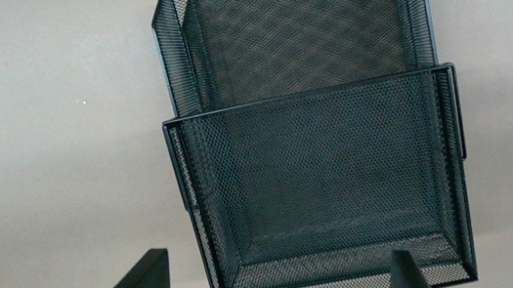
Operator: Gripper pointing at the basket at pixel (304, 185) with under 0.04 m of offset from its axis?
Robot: no
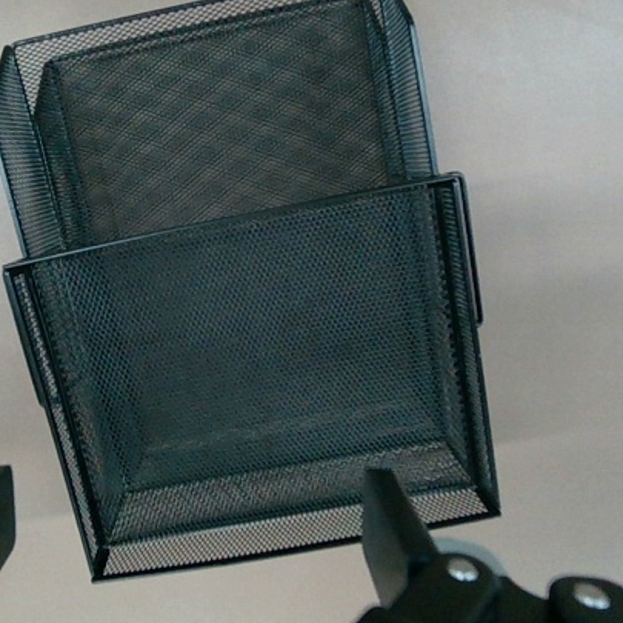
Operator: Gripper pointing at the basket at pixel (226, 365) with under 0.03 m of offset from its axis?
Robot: no
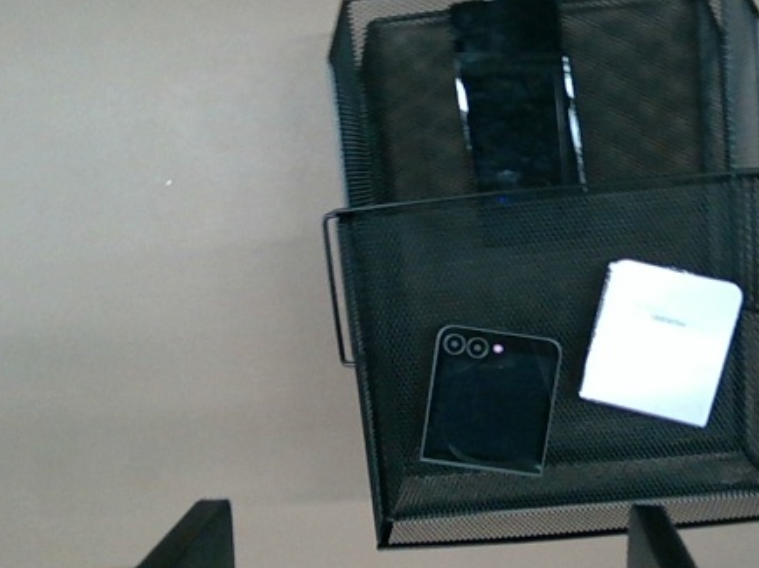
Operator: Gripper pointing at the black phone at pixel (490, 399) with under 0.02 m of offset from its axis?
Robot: no
